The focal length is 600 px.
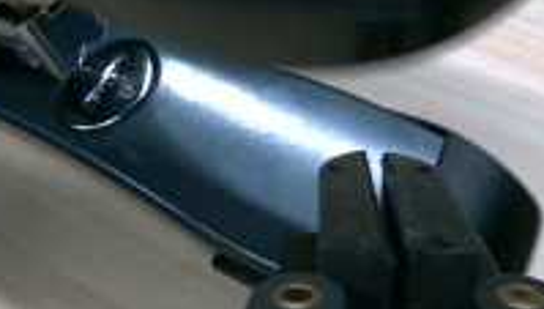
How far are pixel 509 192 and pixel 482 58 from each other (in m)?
0.06

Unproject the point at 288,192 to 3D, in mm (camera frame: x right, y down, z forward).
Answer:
(3, 7, 113)

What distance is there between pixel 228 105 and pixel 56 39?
0.04 m

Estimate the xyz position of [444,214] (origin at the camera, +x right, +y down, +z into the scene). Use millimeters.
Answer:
(24, 8, 79)

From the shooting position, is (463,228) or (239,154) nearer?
(463,228)

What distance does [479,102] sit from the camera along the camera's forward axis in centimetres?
14.8

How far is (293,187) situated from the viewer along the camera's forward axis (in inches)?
4.45

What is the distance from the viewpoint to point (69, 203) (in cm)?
15.5

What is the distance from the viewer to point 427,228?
0.08m

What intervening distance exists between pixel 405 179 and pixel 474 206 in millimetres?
18

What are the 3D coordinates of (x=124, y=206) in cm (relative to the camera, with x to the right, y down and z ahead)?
(-3.6, 1.3, 15.1)

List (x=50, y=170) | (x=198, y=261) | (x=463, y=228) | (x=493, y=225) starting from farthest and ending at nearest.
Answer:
(x=50, y=170) → (x=198, y=261) → (x=493, y=225) → (x=463, y=228)

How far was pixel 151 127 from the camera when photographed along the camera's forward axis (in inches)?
5.54

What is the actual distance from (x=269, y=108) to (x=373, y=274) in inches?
2.75

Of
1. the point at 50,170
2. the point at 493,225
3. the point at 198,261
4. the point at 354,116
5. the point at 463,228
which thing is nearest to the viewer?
the point at 463,228

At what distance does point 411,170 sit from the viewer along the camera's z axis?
0.09m

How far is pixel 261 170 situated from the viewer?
0.406ft

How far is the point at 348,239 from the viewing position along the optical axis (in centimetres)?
7.7

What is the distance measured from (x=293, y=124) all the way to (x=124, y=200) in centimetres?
5.0

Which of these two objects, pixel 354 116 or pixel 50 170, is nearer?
pixel 354 116

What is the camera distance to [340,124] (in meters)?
0.12

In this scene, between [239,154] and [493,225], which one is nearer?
[493,225]
